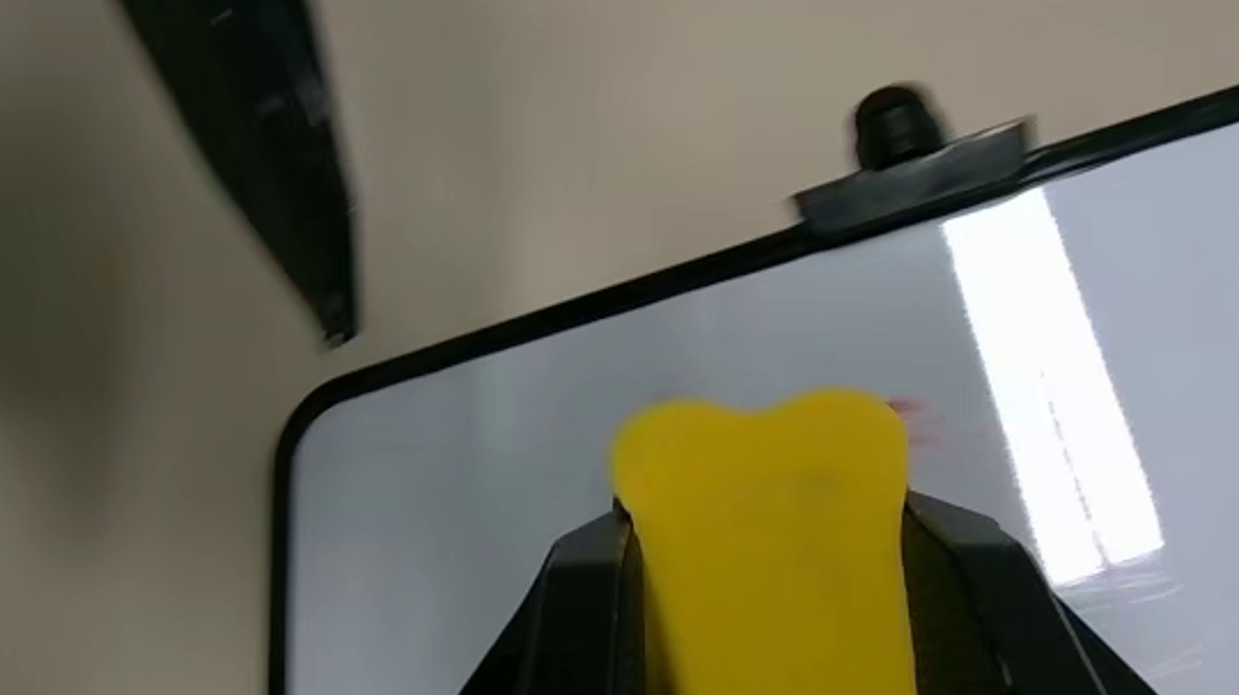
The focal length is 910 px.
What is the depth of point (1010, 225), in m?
0.120
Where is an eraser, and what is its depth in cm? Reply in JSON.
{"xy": [785, 666], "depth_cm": 9.0}
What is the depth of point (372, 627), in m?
0.137
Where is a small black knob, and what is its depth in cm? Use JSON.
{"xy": [893, 125], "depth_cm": 12.7}
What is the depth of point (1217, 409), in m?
0.108
